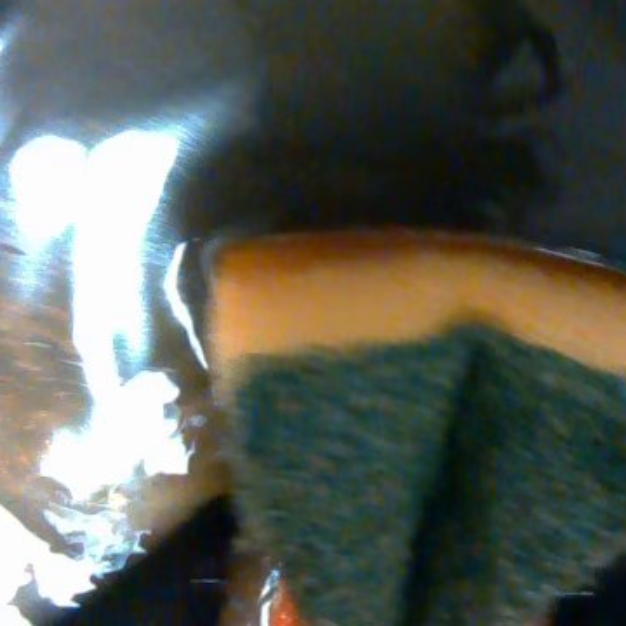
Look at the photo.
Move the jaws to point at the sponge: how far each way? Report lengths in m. 0.009 right / 0.040 up
